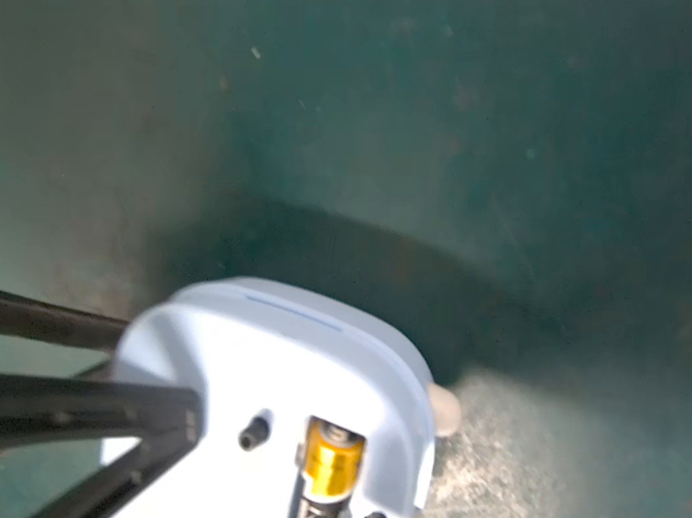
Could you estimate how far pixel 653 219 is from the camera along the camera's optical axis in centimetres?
12.0

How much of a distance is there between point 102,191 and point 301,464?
12.5 centimetres

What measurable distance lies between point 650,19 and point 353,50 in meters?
0.076

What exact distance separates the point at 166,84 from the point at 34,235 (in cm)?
8.4

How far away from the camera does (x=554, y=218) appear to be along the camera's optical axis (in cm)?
12.6

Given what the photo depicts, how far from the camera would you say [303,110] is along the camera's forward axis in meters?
0.145

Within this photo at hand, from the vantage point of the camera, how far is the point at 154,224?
16.4cm

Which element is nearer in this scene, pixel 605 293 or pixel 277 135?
pixel 605 293

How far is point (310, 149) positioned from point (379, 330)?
0.061 metres

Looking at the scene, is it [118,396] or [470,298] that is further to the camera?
[470,298]

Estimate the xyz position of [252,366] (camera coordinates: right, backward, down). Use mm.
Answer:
(-24, -112, 26)

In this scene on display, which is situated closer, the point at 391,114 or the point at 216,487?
the point at 216,487

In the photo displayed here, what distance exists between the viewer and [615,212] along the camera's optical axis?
0.122m

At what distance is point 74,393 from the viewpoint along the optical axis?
9.1 centimetres

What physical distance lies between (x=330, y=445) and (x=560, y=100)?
10.3 cm

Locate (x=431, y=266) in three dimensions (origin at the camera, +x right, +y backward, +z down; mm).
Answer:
(26, -137, 3)

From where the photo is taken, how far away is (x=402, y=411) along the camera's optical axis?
10.1 centimetres

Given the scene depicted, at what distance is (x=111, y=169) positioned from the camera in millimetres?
168

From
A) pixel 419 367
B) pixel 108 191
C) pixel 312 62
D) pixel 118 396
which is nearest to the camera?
pixel 118 396

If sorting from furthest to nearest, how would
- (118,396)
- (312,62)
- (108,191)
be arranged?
(108,191), (312,62), (118,396)

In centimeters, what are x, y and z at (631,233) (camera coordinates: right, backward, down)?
(7.6, -12.1, -0.6)

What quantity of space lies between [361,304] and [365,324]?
0.091 feet

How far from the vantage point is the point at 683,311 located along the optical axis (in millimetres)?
119
